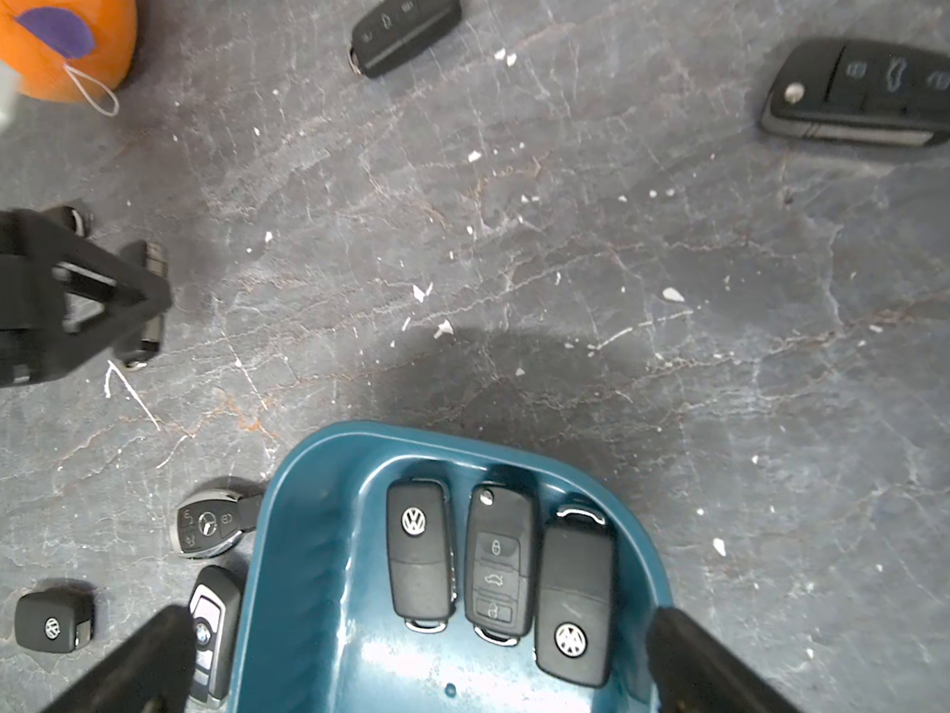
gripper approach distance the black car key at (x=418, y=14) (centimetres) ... 24.4
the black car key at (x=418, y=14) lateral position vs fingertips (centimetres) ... left 0.8
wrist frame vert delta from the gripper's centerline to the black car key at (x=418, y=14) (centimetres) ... up 13.1
